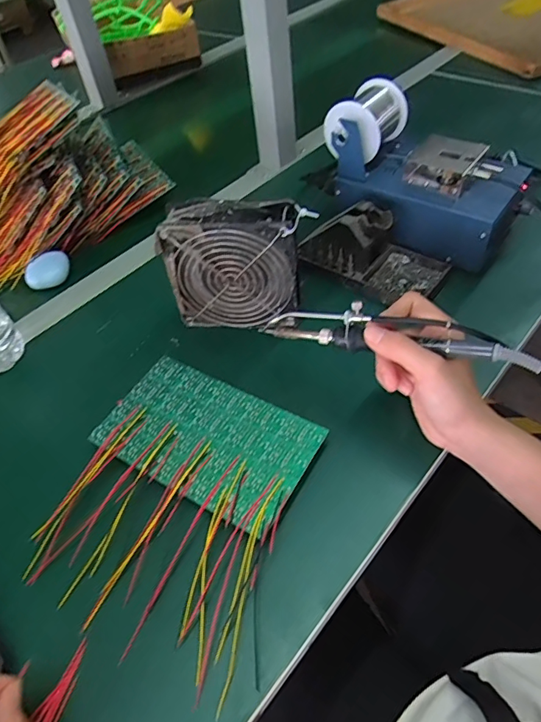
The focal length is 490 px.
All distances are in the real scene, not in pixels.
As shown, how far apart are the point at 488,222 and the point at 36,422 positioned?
1.558 feet

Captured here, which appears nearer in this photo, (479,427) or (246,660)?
(246,660)

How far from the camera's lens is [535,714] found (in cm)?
33.2

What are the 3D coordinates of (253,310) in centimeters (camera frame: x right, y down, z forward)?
(-1.7, -4.9, 48.1)

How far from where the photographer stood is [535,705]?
1.112ft

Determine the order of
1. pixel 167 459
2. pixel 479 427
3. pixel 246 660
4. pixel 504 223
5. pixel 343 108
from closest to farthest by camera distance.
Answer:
pixel 246 660 < pixel 479 427 < pixel 167 459 < pixel 343 108 < pixel 504 223

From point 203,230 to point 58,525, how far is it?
0.262m

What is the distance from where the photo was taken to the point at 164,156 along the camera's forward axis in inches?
43.38

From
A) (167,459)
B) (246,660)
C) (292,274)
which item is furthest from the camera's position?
(292,274)

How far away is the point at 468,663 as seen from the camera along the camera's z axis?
407mm

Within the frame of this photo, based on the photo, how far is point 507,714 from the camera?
1.099ft

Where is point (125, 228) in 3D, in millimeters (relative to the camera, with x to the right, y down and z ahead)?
(-202, -185, 683)

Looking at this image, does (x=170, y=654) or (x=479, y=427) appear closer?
(x=170, y=654)

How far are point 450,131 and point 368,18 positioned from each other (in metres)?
0.403

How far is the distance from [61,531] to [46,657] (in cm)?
8.2

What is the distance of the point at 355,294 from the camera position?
0.516m

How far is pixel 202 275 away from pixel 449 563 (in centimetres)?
33.5

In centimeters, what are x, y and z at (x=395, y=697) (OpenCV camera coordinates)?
(11.0, 29.7, 43.2)

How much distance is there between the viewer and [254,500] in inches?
14.30

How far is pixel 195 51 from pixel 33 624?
1031mm

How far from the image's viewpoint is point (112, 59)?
3.086 feet

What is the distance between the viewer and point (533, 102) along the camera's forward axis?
0.815 metres

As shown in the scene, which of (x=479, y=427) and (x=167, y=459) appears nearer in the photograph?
(x=479, y=427)
